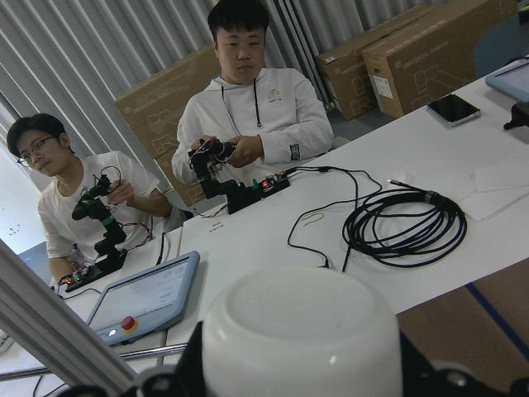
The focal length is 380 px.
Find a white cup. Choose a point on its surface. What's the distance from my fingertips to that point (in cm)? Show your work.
Where the fingertips would meet: at (294, 336), depth ≈ 16.0 cm
White cup: at (289, 331), depth ≈ 10.3 cm
Forward = object depth - fingertip depth = 10.3 - 16.0 = -5.7 cm
Right of the fingertips ≈ -0.5 cm
Down from the fingertips ≈ -2.2 cm
Distance = √(forward² + right² + down²) = √((-5.7)² + (-0.5)² + (-2.2)²) = 6.1 cm
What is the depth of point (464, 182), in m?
0.784
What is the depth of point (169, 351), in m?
0.722
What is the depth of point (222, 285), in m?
0.864
